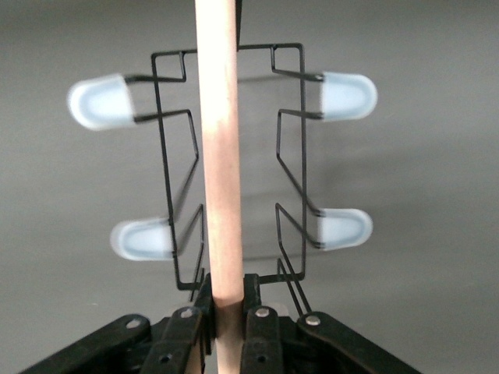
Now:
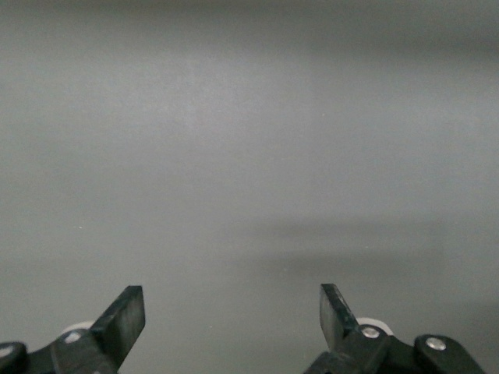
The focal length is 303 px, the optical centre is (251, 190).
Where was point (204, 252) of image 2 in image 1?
hidden
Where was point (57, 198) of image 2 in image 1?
[58, 274]
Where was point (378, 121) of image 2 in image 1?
[472, 112]
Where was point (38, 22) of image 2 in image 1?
out of view
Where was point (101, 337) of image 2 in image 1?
on the gripper
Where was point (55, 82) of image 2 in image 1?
[22, 134]
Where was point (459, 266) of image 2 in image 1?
out of view
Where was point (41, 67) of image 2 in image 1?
[0, 116]
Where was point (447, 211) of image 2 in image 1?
out of view
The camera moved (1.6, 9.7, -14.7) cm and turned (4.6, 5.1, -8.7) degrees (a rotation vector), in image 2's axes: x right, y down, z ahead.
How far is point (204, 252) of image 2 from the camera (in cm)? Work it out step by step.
In image 1: hidden, so can't triangulate
Estimated depth ≈ 57.1 cm
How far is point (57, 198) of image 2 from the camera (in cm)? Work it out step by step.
In image 1: (58, 274)
Lens distortion: small
Without the rotation = (58, 274) rotated by (-4.6, -5.1, 8.7) degrees = (-1, 272)
Parallax in y = 272 − 198 = 74 px
Pixels from centre = 272 − 190 = 82 px
Depth = (focal length × move down − pixels from centre × move ahead) ÷ parallax = (303 × 9.7 − 82 × (-14.7)) ÷ 74 = (2939.1 − (-1205.4)) ÷ 74 = 4144.5 ÷ 74 = 56.0 cm
